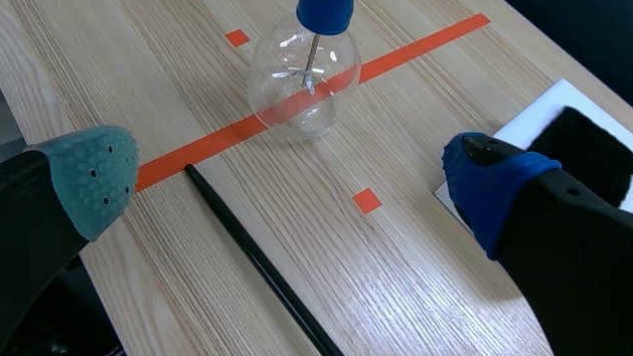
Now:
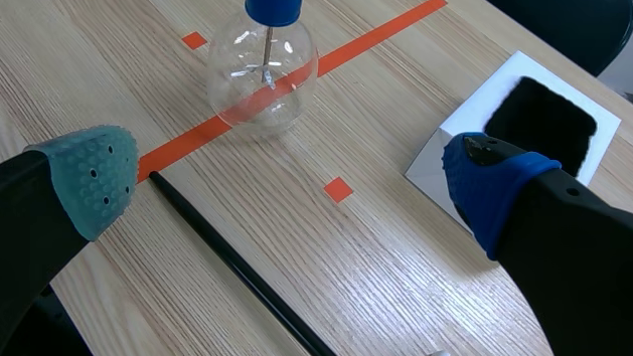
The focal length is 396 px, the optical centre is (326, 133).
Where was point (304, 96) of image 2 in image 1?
[341, 103]
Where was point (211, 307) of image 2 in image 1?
[234, 305]
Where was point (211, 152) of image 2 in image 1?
[246, 150]
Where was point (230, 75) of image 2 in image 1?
[271, 76]
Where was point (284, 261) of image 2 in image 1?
[308, 267]
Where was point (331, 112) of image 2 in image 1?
[366, 122]
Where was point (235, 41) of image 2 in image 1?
[281, 44]
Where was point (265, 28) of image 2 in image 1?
[312, 34]
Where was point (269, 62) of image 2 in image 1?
[312, 69]
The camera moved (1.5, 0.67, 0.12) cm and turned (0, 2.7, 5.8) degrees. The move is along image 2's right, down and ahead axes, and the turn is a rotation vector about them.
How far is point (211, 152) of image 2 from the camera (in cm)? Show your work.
Match in image 1: (246, 150)
Lens distortion: small
Without the rotation = (246, 150) rotated by (0, -2.7, -5.8) degrees = (229, 159)
Disparity in x = 229 - 211 = 18 px
Pixels from centre = 229 - 326 = -97 px
Depth = (focal length · move right - pixels from centre · move ahead) / disparity = (396 · 1.5 - (-97) · 0.12) / 18 = (594 - (-11.64)) / 18 = 605.64 / 18 = 33.6 cm
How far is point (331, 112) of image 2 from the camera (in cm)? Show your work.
Match in image 1: (366, 122)
Lens distortion: small
Without the rotation = (366, 122) rotated by (0, -2.7, -5.8) degrees = (346, 119)
Disparity in x = 346 - 331 = 15 px
Pixels from centre = 346 - 326 = 20 px
Depth = (focal length · move right - pixels from centre · move ahead) / disparity = (396 · 1.5 - 20 · 0.12) / 15 = (594 - 2.4) / 15 = 591.6 / 15 = 39.4 cm
